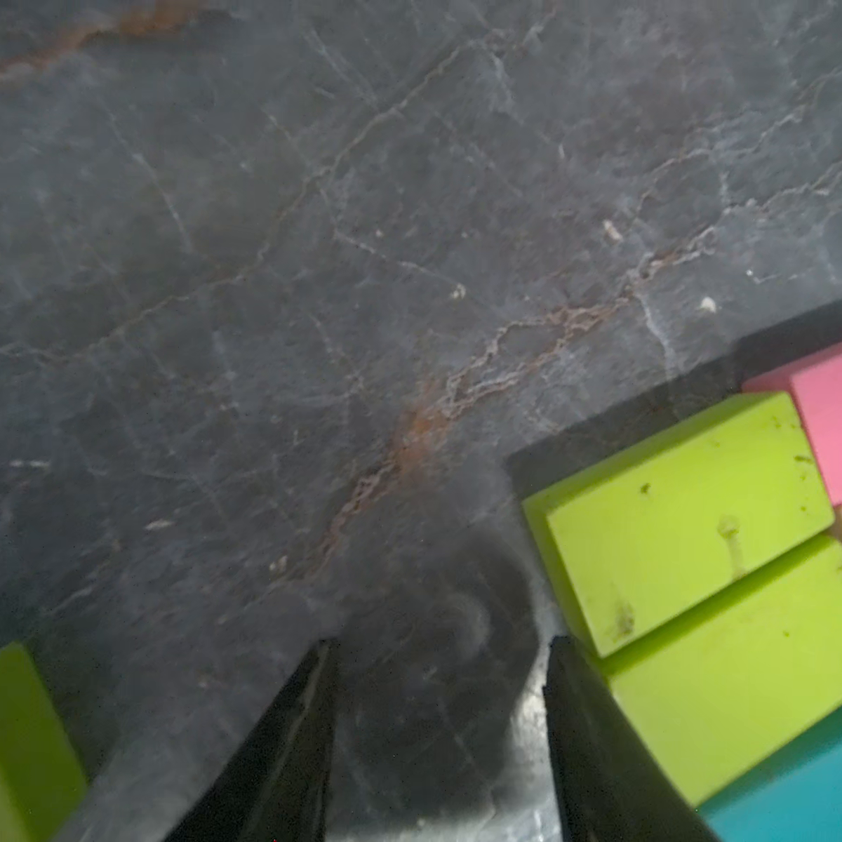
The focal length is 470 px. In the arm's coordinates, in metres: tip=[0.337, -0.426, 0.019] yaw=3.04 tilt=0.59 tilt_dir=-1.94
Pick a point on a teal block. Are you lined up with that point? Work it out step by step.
Teal block: at (818, 772)
Spot straight below the gripper: (435, 664)
Error right in the picture: about 0.080 m
Error up in the picture: about -0.021 m
Picture right, in the arm's axes = (cos(yaw), sin(yaw)) = (cos(3.04), sin(3.04)) = (-0.995, 0.101)
Picture up, in the arm's axes = (-sin(yaw), cos(yaw)) = (-0.101, -0.995)
Move = error right * picture right + error up * picture up = 0.080 * (-0.995, 0.101) + (-0.021) * (-0.101, -0.995) = (-0.077, 0.029) m
Target = tip + move = (0.337, -0.426) + (-0.077, 0.029) = (0.260, -0.397) m
Distance to move = sqrt((-0.077)^2 + 0.029^2) = 0.082 m
Lined up (within 0.02 m)? 0.082 >= 0.02, so no
